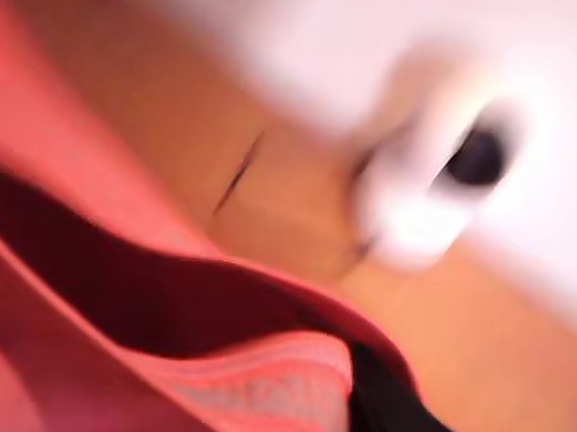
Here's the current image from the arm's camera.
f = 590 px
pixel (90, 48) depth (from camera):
44.0 centimeters
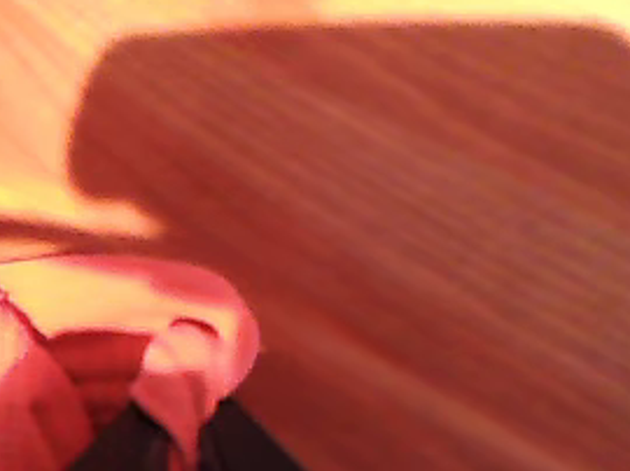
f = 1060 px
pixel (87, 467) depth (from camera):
10.5 centimeters
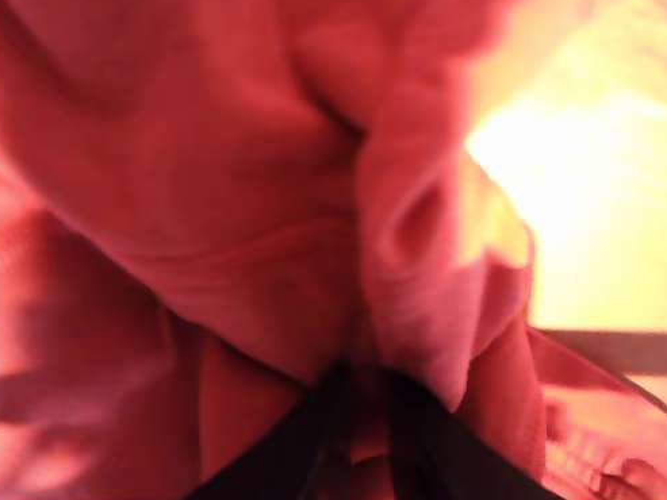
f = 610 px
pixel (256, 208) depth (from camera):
11.4 centimeters
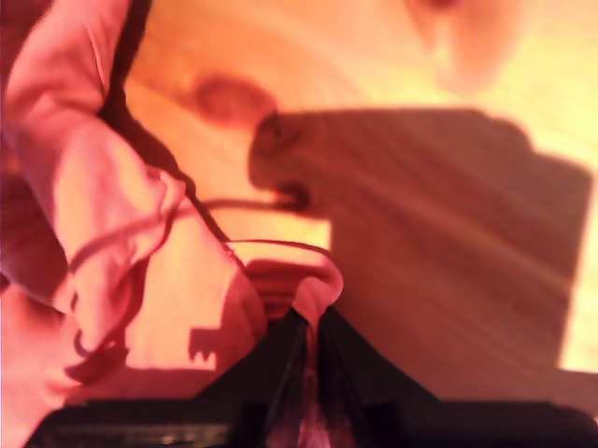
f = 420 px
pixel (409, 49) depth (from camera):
14.1 centimeters
